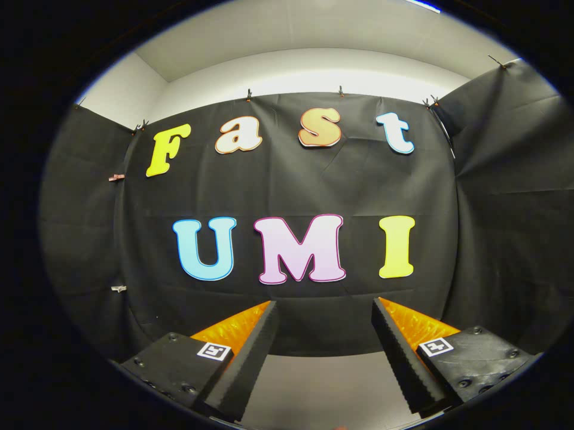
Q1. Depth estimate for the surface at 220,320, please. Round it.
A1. Around 0.75 m.

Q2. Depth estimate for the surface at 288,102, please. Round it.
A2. Around 0.84 m.

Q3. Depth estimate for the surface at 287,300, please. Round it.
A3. Around 0.75 m.

